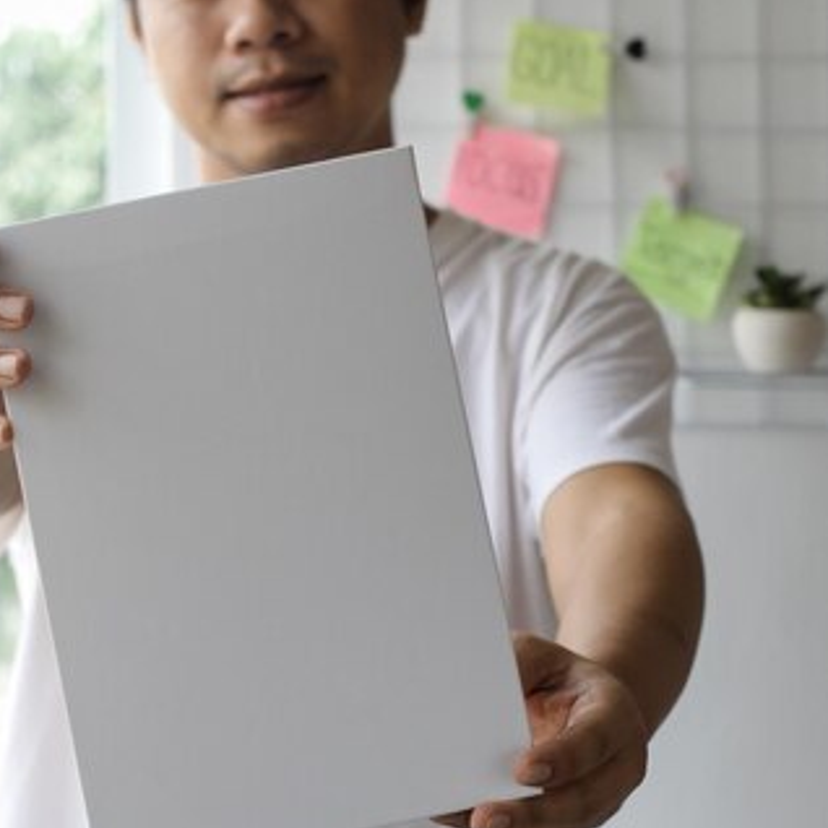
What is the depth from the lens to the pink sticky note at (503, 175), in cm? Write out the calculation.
Opposite edges: (452, 162), (556, 190)
True span across the line of sight ~ 10.7 cm
Apparent span = sqrt((556 - 452)**2 + (190 - 162)**2) = 108 px
Focal length ~ 1760 px
Distance = focal length * true span / apparent span = 1760 * 10.7 / 108 = 174.4 cm
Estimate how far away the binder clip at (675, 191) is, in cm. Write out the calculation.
Opposite edges: (676, 168), (679, 213)
True span across the line of sight ~ 4.5 cm
Apparent span = sqrt((679 - 676)**2 + (213 - 168)**2) = 45 px
Distance = focal length * true span / apparent span = 1760 * 4.5 / 45 = 176.0 cm
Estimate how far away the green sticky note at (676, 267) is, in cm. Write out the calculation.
Opposite edges: (628, 241), (731, 280)
True span across the line of sight ~ 10.9 cm
Apparent span = sqrt((731 - 628)**2 + (280 - 241)**2) = 110 px
Distance = focal length * true span / apparent span = 1760 * 10.9 / 110 = 174.4 cm
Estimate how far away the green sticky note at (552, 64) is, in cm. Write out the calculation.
Opposite edges: (505, 70), (611, 69)
True span across the line of sight ~ 10.4 cm
Apparent span = sqrt((611 - 505)**2 + (70 - 69)**2) = 106 px
Distance = focal length * true span / apparent span = 1760 * 10.4 / 106 = 172.7 cm
